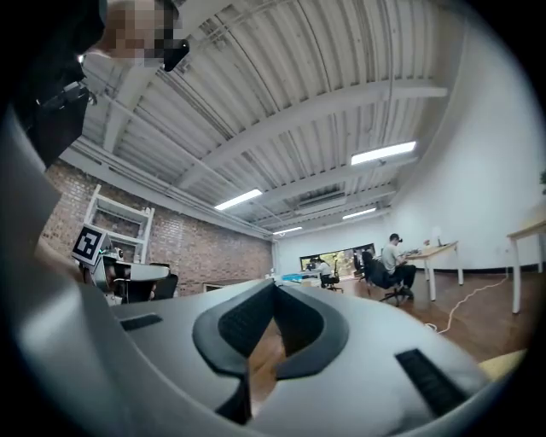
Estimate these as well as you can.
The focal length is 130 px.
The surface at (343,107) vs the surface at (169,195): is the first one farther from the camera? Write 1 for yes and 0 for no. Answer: 0
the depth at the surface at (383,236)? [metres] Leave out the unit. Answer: 4.11
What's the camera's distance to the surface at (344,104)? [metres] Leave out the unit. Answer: 1.17
